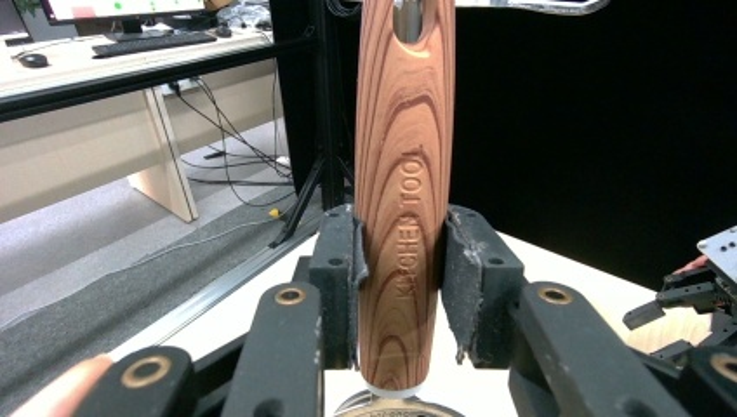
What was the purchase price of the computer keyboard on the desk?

The photo cannot show that.

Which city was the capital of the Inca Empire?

The capital of the Inca Empire was Cusco.

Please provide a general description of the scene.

A dark two-jawed gripper holds an upright item with a wood-grain pattern above a light-coloured surface. To the left, a desk with a monitor, a keyboard and a mouse stands in the background, with loose cables beneath it. A black backdrop fills much of the right side, where part of another mechanical device is also visible.

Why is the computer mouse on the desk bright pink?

The computer mouse is not bright pink; it is black.

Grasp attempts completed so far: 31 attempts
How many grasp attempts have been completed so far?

31 attempts

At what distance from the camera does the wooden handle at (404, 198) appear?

90 mm, roughly.

